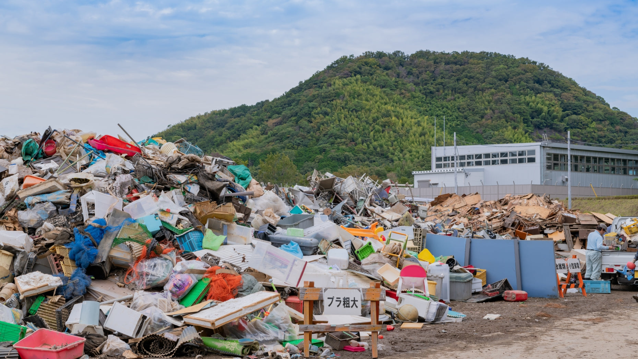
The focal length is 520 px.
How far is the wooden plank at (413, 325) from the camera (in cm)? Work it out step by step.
Edges: (400, 325), (423, 325)
Real size ~ 33.8 cm
Size in pixels = 423 - 400 = 23 px
Distance from the camera = focal length * real size / size in pixels = 520 * 33.8 / 23 = 764.2 cm
